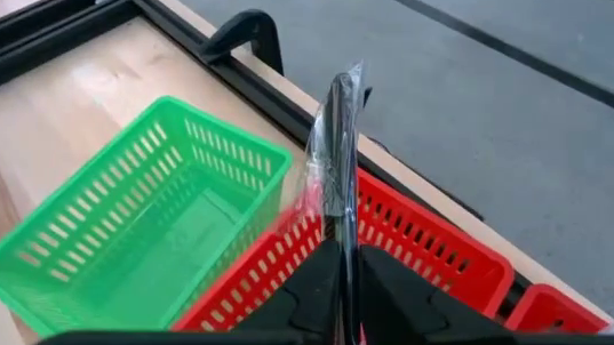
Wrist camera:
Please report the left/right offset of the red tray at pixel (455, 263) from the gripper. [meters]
The left/right displacement of the red tray at pixel (455, 263) relative to the tool tip is 0.069 meters to the right.
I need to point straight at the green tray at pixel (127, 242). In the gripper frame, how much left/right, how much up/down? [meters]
To line the gripper up with the green tray at pixel (127, 242) in its own frame, it should move 0.142 meters to the left and 0.070 meters down.
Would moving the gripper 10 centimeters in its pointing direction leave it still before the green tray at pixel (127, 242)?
Yes.
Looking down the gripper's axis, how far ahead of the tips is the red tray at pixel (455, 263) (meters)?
To be level with the red tray at pixel (455, 263), the gripper must still advance 0.084 meters.
